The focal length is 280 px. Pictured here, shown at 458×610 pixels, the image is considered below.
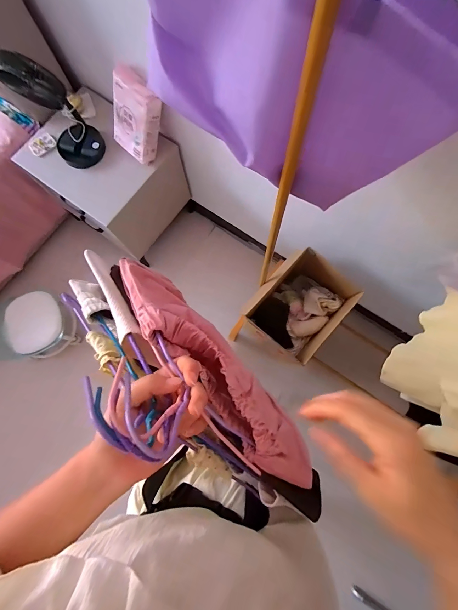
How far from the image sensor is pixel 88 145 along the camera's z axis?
99.6 cm

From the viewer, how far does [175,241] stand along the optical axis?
1472 millimetres

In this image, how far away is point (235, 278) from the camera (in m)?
1.614

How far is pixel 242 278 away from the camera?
63.42 inches

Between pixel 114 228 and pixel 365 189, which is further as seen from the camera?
pixel 114 228

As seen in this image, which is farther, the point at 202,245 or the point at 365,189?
the point at 202,245

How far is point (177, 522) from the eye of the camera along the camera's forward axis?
0.829 feet

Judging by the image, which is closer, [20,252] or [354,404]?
[354,404]

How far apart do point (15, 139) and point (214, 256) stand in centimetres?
94.5

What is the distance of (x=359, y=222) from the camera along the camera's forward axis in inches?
32.84

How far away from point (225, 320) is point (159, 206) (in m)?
0.762

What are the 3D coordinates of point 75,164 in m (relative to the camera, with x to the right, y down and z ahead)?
(-0.552, -0.507, 1.014)

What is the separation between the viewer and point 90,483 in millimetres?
255

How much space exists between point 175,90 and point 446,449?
1.985 ft

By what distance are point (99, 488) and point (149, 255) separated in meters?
1.298

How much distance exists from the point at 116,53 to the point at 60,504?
4.100 feet

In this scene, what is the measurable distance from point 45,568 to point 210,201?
1.395 m

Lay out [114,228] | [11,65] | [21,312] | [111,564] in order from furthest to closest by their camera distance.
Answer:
[21,312] > [114,228] > [11,65] > [111,564]

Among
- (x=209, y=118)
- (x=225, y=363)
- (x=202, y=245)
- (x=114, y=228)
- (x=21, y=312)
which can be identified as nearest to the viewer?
(x=225, y=363)

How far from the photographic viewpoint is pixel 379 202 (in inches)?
30.82

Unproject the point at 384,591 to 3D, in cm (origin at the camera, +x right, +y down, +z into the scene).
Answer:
(24.0, 44.2, 43.6)

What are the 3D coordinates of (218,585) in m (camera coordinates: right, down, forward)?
(-0.008, 0.209, 0.212)

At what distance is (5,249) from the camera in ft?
4.074
